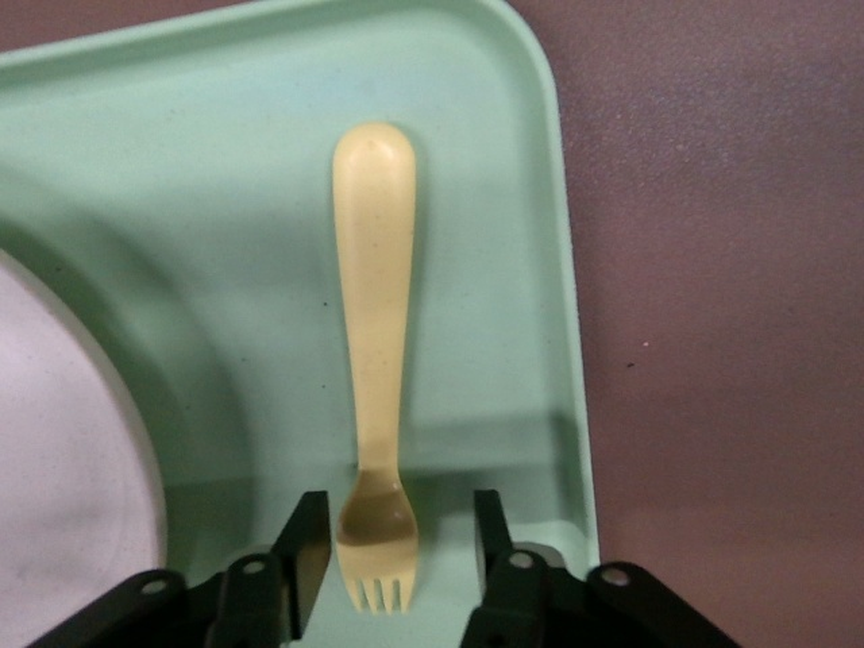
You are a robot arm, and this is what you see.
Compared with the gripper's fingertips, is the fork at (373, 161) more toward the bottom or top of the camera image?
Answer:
Top.
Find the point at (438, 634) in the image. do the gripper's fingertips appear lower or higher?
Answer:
Higher.
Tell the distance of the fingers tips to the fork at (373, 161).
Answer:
106 millimeters.
